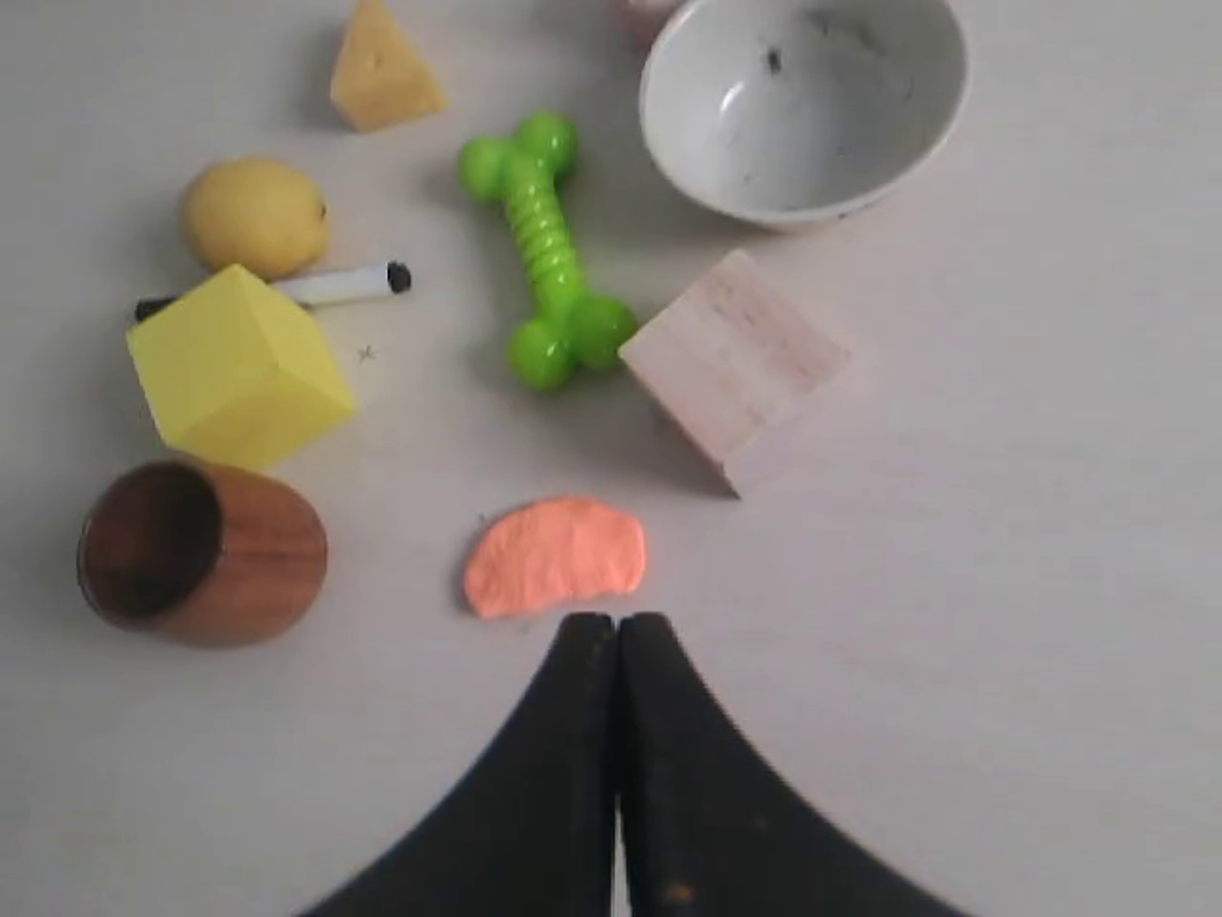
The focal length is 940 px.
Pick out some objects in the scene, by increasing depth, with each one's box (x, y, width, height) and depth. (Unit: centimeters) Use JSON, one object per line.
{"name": "wooden block", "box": [621, 252, 227, 245], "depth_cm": 33.3}
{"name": "pink object", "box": [464, 497, 183, 122], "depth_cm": 38.1}
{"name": "yellow cube", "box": [128, 266, 227, 204], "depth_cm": 39.5}
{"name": "green bone toy", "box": [460, 111, 178, 279], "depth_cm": 39.7}
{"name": "brown cup", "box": [76, 460, 252, 188], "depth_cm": 40.6}
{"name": "white bowl", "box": [640, 0, 328, 229], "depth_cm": 42.2}
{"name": "yellow toy lemon", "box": [179, 157, 149, 124], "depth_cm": 43.4}
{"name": "white marker", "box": [136, 262, 276, 61], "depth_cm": 45.0}
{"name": "wooden block", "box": [330, 0, 117, 132], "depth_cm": 46.3}

